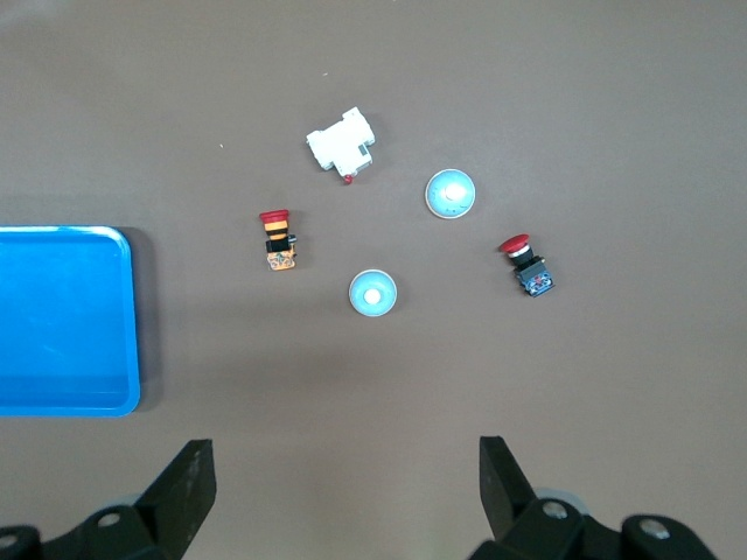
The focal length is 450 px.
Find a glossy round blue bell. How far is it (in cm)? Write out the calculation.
Pixel: (449, 191)
Edge pixels: (425, 194), (474, 194)
Size in the image = 474 - 425 = 49 px
Physical size: about 6.2 cm
Distance = focal length * physical size / size in the image = 450 * 6.2 / 49 = 56.9 cm
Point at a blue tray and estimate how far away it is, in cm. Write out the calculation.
Pixel: (68, 341)
Edge pixels: (70, 226), (70, 415)
Size in the image = 415 - 226 = 189 px
Physical size: about 26.3 cm
Distance = focal length * physical size / size in the image = 450 * 26.3 / 189 = 62.6 cm
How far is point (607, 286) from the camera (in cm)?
60.5
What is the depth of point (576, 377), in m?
0.622
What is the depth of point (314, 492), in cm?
65.7
